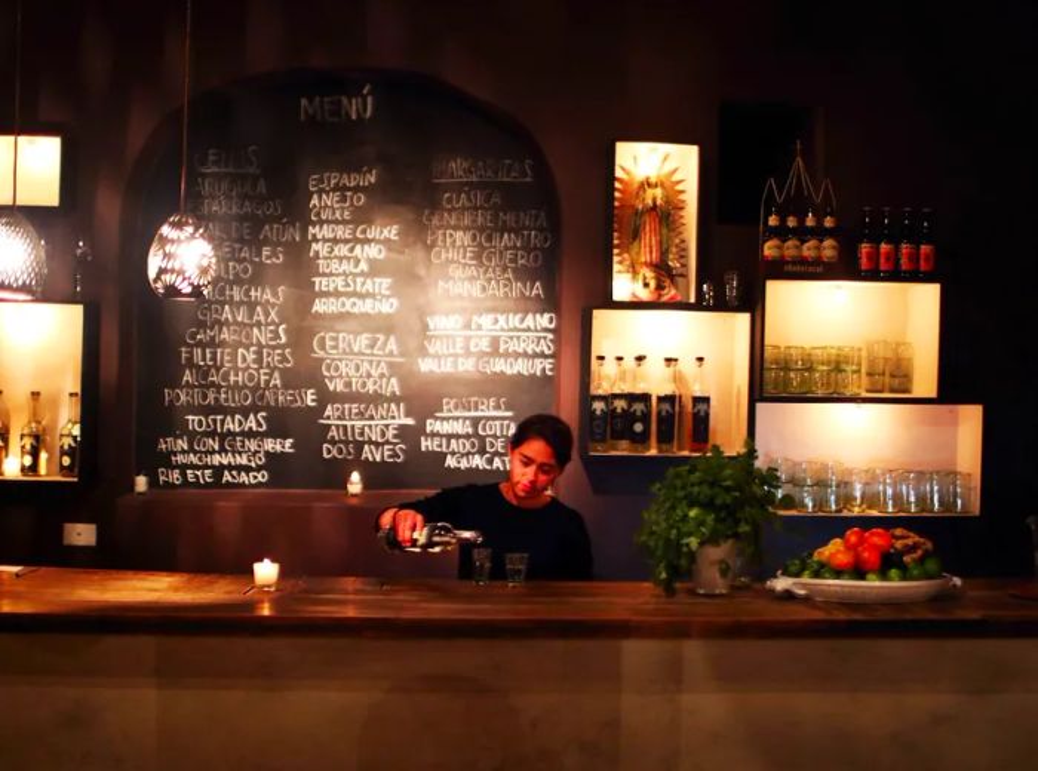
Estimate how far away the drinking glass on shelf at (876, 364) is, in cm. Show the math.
Endpoints: (877, 340), (874, 394)
Physical size: about 22.0 cm
Size in the image = sqrt((877 - 874)^2 + (394 - 340)^2) = 54 px
Focal length: about 1150 px
Depth = focal length * physical size / size in the image = 1150 * 22.0 / 54 = 468.5 cm
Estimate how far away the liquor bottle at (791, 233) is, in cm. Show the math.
Endpoints: (792, 211), (792, 261)
Physical size: about 19.8 cm
Size in the image = 261 - 211 = 50 px
Depth = focal length * physical size / size in the image = 1150 * 19.8 / 50 = 455.4 cm
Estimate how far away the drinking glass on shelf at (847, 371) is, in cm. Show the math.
Endpoints: (850, 346), (848, 396)
Physical size: about 20.6 cm
Size in the image = sqrt((850 - 848)^2 + (396 - 346)^2) = 50 px
Depth = focal length * physical size / size in the image = 1150 * 20.6 / 50 = 473.8 cm
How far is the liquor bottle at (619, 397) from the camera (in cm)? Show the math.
Endpoints: (619, 355), (618, 451)
Physical size: about 37.9 cm
Size in the image = sqrt((619 - 618)^2 + (451 - 355)^2) = 96 px
Depth = focal length * physical size / size in the image = 1150 * 37.9 / 96 = 454.0 cm
